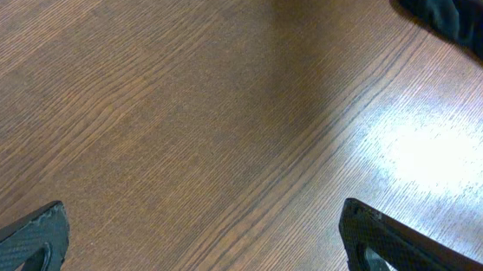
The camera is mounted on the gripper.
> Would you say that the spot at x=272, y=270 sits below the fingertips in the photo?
yes
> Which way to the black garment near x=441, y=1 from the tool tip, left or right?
right
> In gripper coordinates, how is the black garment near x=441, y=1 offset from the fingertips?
25.9 cm right, 5.1 cm up, 26.0 cm forward
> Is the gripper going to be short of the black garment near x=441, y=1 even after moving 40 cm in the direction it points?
no
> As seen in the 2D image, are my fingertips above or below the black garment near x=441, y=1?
below
